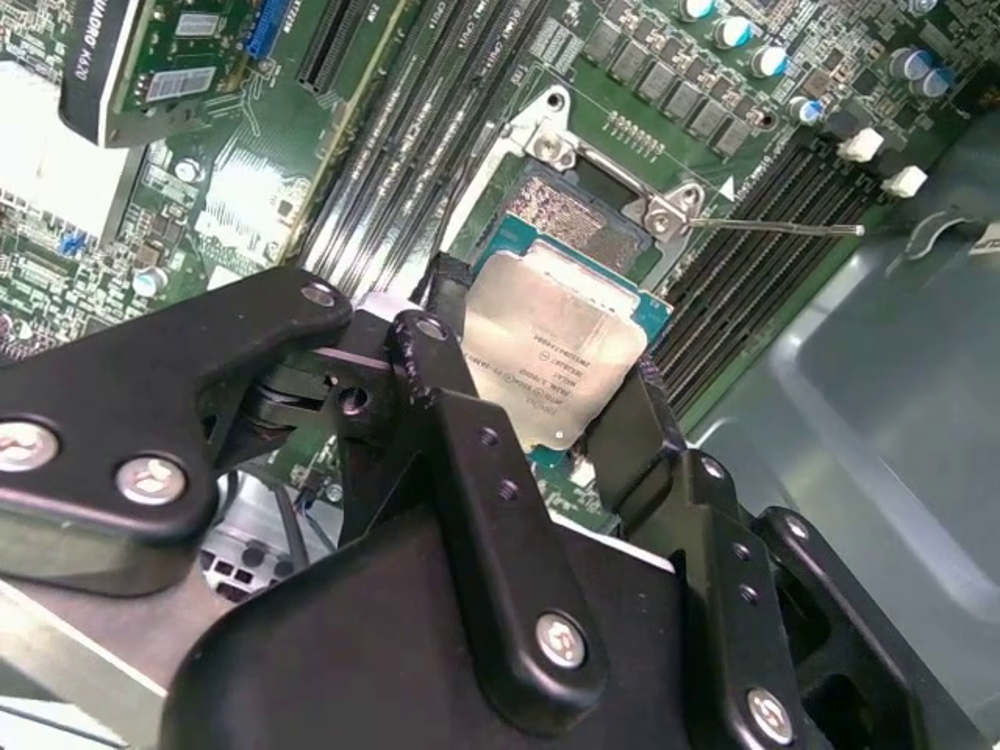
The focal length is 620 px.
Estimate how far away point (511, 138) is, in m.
0.204
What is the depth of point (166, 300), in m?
0.233
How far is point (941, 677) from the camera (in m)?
0.135
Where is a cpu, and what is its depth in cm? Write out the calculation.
Location: (555, 349)
Edge pixels: (468, 293), (617, 388)
Size in the image = √((617 - 468)² + (388 - 293)²) = 177 px
True size ≈ 4.3 cm
Depth = focal length × true size / size in the image = 620 × 4.3 / 177 = 15.1 cm
